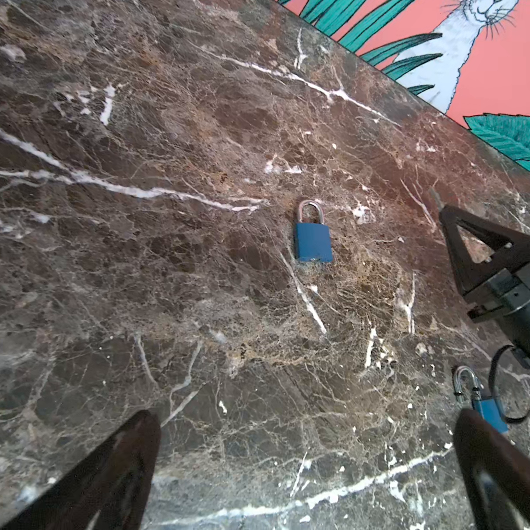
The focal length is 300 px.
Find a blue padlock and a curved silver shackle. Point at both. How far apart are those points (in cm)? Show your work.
Blue padlock: pixel (312, 232), depth ≈ 29.8 cm
Curved silver shackle: pixel (306, 201), depth ≈ 31.4 cm
Gap across the image ≈ 3.3 cm
Depth gap = 31.4 - 29.8 = 1.6 cm
Straight-line distance = √(gap across the image² + depth gap²) = √(3.3² + 1.6²) = 3.7 cm
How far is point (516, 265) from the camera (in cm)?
24.7
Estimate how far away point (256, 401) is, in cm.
24.3
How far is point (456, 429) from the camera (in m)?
0.10
